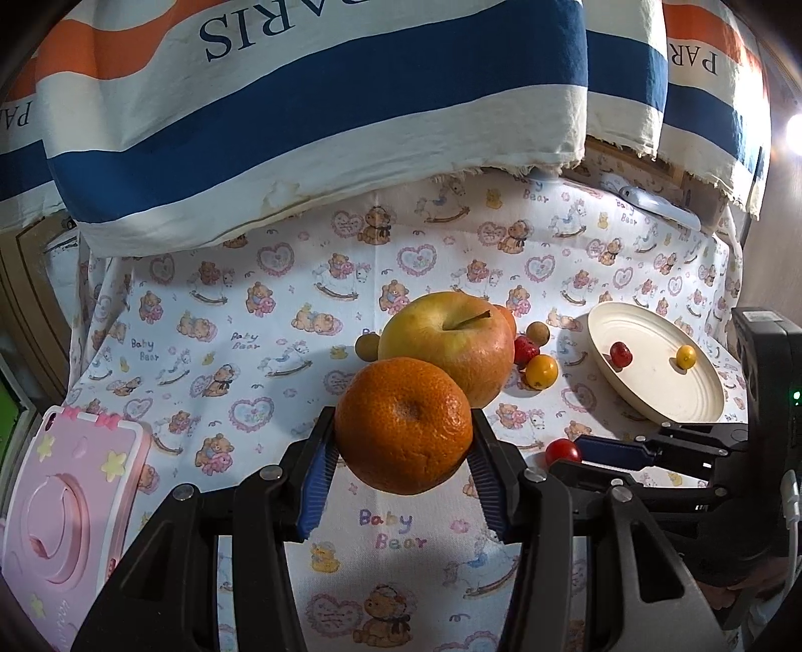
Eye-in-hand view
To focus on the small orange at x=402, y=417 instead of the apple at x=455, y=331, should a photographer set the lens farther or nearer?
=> Nearer.
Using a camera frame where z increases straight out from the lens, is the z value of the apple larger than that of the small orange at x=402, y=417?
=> Yes.
